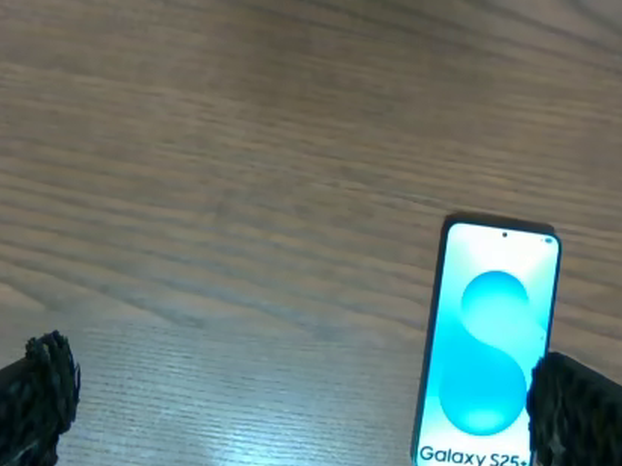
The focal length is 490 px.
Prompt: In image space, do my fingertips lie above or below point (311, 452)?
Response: The fingertips appear above point (311, 452) in the image.

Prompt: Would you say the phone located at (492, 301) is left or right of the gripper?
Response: Right for the phone located at (492, 301).

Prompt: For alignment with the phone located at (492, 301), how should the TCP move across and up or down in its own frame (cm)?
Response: Shift 11.7 centimeters right and 11.3 centimeters down.

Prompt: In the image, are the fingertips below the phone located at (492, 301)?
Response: Yes.

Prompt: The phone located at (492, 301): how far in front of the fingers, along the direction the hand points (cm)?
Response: Around 17.7 centimeters to go.

